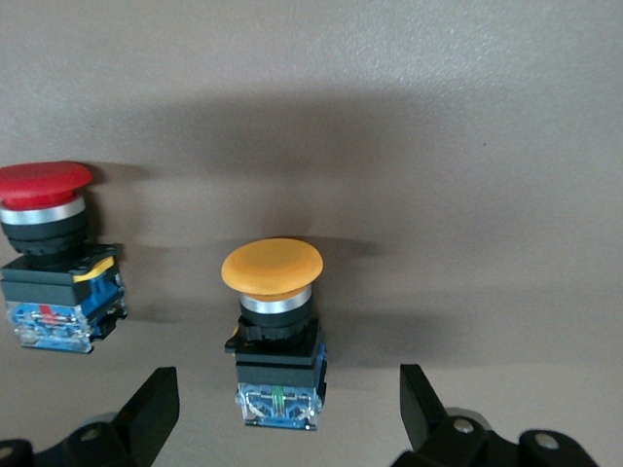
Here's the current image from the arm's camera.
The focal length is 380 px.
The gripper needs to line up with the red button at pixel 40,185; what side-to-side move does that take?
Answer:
left by 94 millimetres
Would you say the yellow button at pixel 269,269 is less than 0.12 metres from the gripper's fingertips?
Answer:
yes
